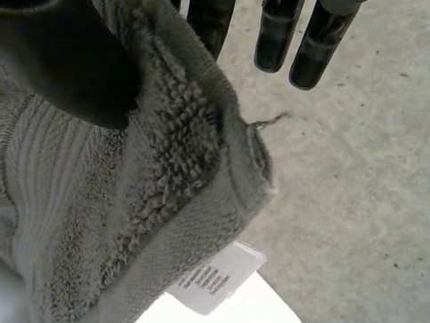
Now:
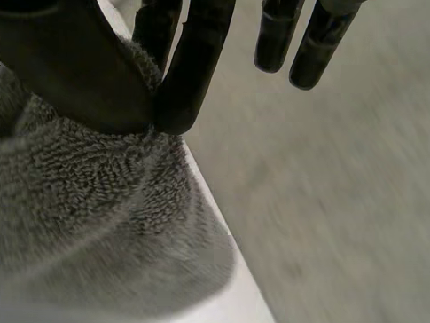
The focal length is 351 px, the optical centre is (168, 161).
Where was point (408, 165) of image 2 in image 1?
[241, 39]
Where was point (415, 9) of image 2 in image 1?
out of view
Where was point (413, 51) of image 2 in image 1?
out of view
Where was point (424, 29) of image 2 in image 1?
out of view
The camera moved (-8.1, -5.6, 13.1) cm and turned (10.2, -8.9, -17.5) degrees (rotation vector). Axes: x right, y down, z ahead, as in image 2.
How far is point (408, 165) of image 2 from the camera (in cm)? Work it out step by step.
Same point in image 1: (241, 39)
Lens distortion: small
Without the rotation = (241, 39) rotated by (-10.2, 8.9, 17.5) degrees = (320, 136)
Parallax in x = 320 − 408 = -88 px
Pixels from centre = 320 − 168 = 152 px
Depth = (focal length × move right − pixels from centre × move ahead) ÷ parallax = (351 × (-8.1) − 152 × 13.1) ÷ (-88) = (-2843.1 − 1991.2) ÷ (-88) = -4834.3 ÷ (-88) = 54.9 cm
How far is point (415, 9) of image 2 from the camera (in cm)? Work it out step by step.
Same point in image 1: out of view, so can't triangulate
Depth by eye ≈ 57.1 cm
